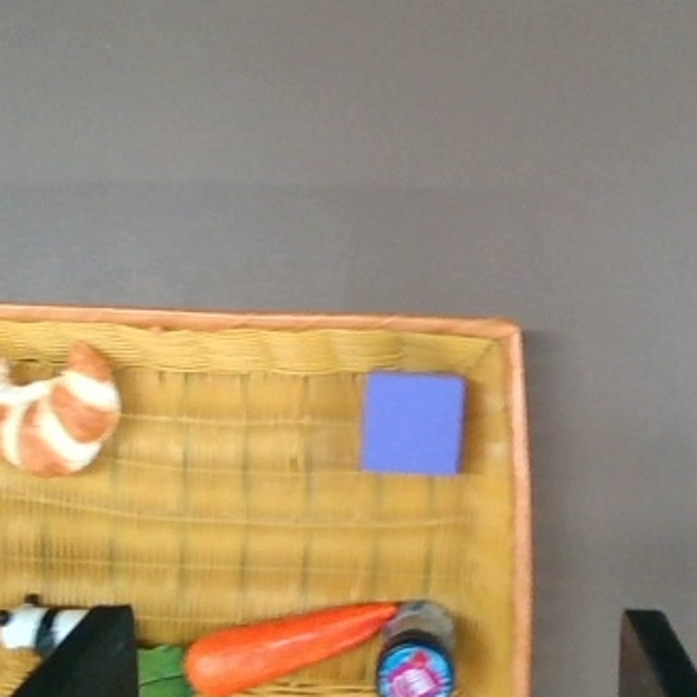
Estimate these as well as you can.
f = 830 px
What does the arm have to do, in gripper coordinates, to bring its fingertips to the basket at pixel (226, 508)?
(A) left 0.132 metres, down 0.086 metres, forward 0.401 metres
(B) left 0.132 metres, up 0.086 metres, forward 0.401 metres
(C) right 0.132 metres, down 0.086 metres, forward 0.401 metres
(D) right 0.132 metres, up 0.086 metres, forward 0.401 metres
A
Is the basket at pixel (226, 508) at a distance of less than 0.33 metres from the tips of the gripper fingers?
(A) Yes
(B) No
B
